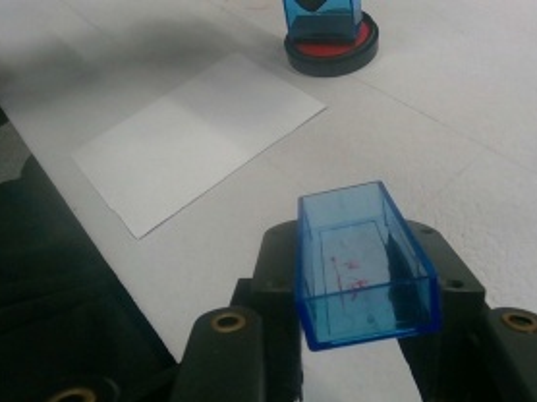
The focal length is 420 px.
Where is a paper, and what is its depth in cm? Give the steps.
Position in the image: (153, 163)
Edges: (102, 198), (276, 76)
Apparent size = √((276 − 102)² + (198 − 76)²) = 213 px
True size ≈ 14.7 cm
Depth = focal length × true size ÷ apparent size = 420 × 14.7 ÷ 213 = 29.0 cm
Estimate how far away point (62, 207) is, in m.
0.300
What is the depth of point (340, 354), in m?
0.185
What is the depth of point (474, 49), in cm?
29.4
